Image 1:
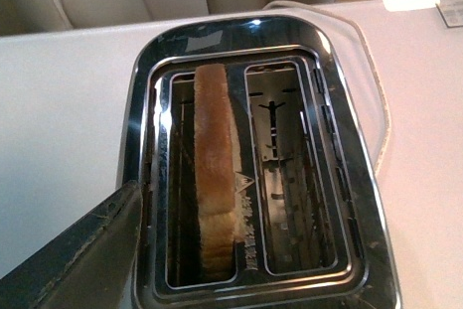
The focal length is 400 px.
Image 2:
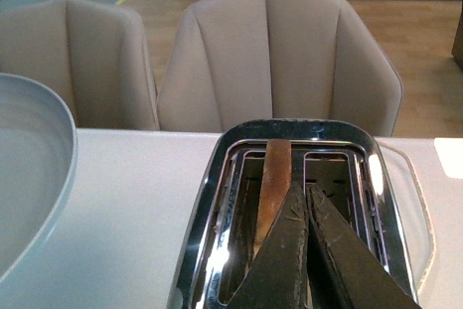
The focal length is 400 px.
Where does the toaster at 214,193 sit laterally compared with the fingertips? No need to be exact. left by 5 centimeters
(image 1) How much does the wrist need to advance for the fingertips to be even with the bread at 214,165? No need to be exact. roughly 8 centimeters
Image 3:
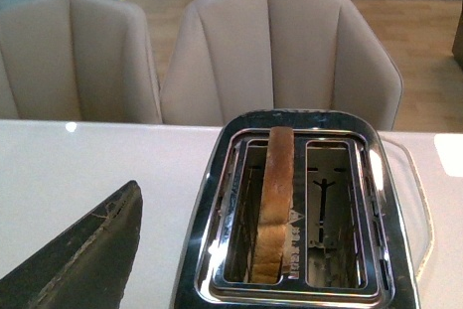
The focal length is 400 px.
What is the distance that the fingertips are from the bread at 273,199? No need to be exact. roughly 16 centimeters
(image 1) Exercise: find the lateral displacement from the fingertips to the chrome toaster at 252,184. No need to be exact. left by 2 centimeters
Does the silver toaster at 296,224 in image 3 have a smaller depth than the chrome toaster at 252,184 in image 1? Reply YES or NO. NO
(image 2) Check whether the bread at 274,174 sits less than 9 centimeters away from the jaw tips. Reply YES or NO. NO
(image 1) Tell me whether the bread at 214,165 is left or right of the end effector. left
